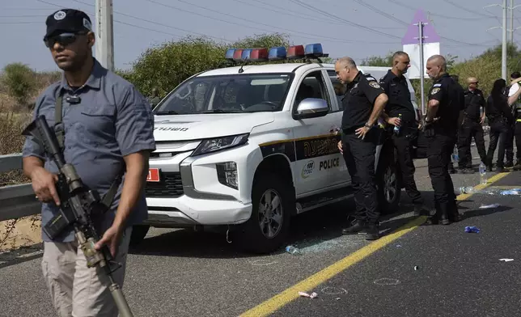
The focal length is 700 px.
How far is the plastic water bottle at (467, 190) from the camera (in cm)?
1101.6
